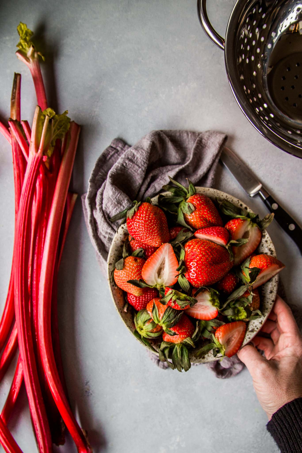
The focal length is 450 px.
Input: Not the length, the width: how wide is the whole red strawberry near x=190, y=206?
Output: 1.3 inches.
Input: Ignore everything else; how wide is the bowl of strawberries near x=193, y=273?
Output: 6.7 inches.
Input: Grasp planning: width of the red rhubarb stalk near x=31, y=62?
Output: 0.8 inches.
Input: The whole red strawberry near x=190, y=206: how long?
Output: 2.6 inches.
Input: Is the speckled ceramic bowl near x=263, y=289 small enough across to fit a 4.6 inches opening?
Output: No.
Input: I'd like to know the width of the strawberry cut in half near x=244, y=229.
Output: 1.7 inches.
